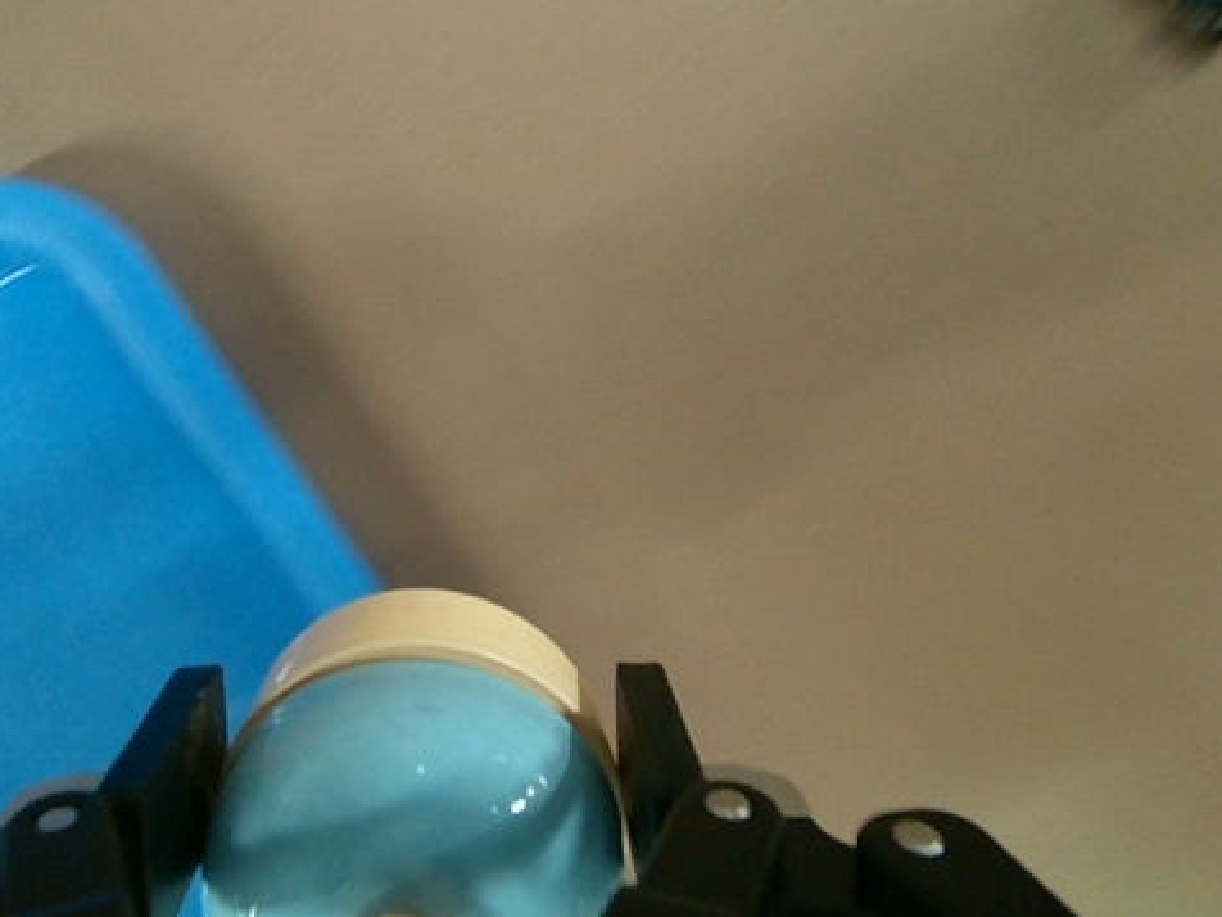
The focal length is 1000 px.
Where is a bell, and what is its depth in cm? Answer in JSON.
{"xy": [417, 787], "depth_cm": 12.4}
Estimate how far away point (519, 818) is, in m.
0.125
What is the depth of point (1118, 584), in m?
0.308
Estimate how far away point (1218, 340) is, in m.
0.290
